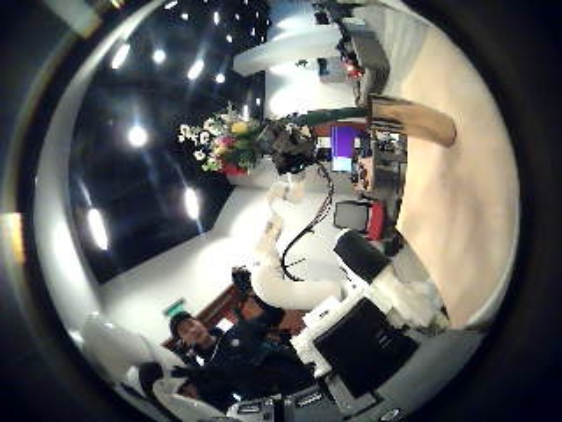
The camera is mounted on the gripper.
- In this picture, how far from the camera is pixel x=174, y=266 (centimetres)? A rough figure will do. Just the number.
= 172
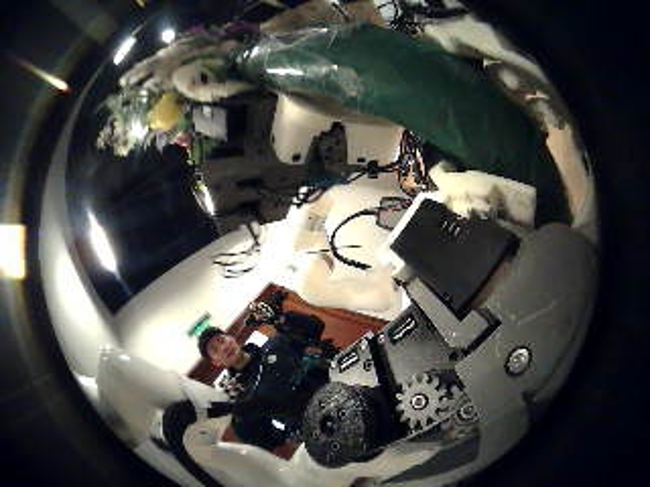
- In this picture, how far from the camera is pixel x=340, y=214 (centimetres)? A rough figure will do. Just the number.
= 220
